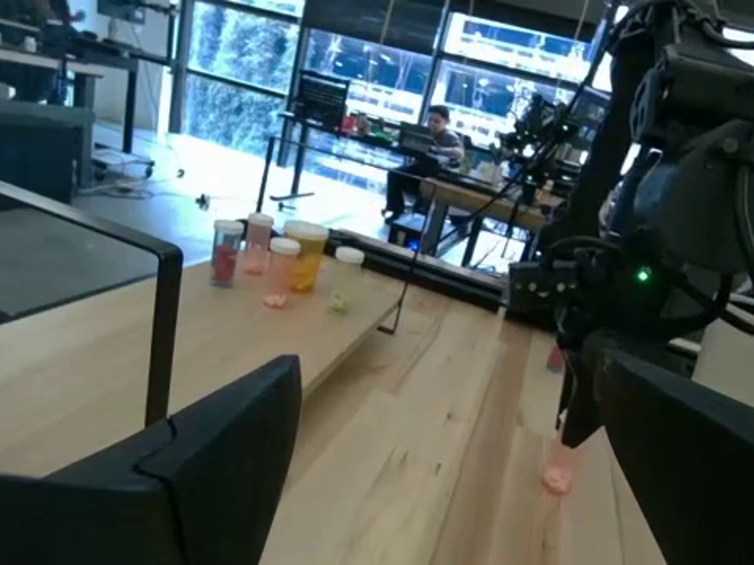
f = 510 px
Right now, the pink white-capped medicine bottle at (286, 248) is 38.8 cm from the gripper tips.
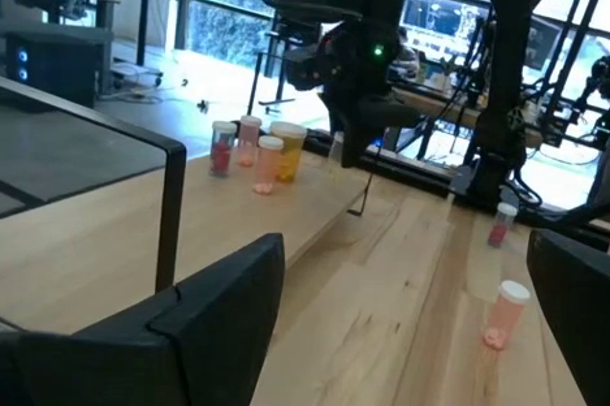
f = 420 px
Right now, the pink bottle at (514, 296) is 31.2 cm from the gripper tips.
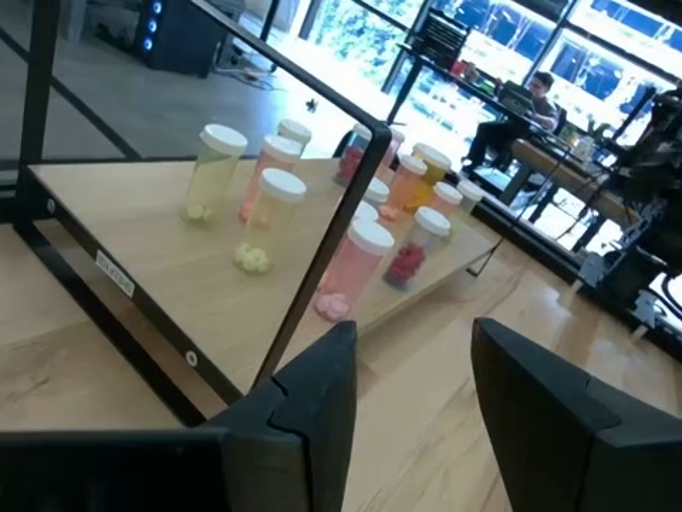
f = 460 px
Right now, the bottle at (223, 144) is 21.9 cm from the gripper tips.
